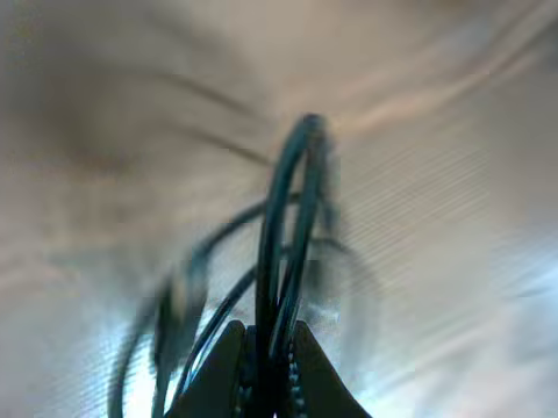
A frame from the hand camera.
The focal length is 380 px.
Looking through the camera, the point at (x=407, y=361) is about 28.6 centimeters away.
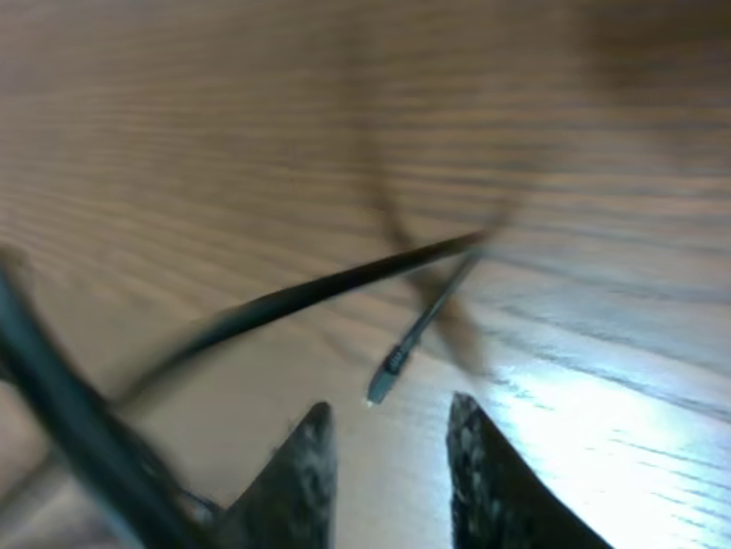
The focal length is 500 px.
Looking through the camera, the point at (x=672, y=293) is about 15.5 centimeters away.
